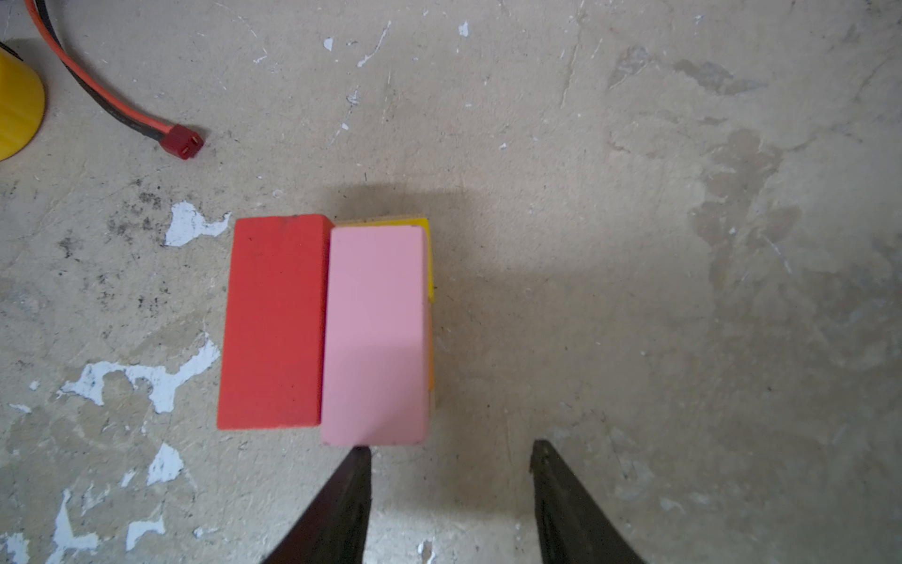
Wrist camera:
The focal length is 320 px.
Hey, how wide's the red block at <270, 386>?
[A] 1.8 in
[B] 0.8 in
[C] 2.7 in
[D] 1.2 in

[D]

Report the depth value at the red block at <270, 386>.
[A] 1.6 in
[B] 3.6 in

[B]

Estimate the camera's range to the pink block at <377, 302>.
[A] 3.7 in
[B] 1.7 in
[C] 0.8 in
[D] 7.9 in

[A]

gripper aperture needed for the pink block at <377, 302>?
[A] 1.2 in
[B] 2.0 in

[A]

